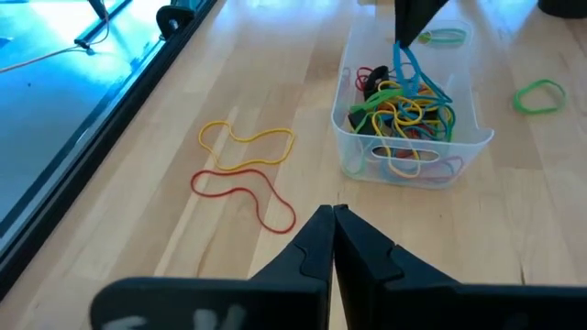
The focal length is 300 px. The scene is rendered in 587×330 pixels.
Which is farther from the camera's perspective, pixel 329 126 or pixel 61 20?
pixel 61 20

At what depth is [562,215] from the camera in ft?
0.914

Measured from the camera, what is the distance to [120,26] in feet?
8.716

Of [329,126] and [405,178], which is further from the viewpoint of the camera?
[329,126]

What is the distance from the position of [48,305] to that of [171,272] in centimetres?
12.0

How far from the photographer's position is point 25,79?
7.570 ft

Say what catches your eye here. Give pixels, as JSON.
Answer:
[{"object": "red band", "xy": [241, 189]}, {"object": "yellow band", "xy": [248, 146]}]

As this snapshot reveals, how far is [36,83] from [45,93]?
196 mm

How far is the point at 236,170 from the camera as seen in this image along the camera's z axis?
354mm

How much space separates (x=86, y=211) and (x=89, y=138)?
0.106 m

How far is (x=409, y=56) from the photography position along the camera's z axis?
358mm

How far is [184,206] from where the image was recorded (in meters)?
0.331

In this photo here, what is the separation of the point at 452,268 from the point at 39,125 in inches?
99.03

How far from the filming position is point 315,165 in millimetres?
345

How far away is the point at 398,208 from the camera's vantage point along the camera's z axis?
30.2 cm

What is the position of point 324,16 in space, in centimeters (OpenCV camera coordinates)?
(5.1, -27.6, 54.0)

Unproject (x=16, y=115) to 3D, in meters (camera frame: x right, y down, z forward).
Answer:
(-1.935, -0.369, 2.040)

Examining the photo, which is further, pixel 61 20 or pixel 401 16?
pixel 61 20
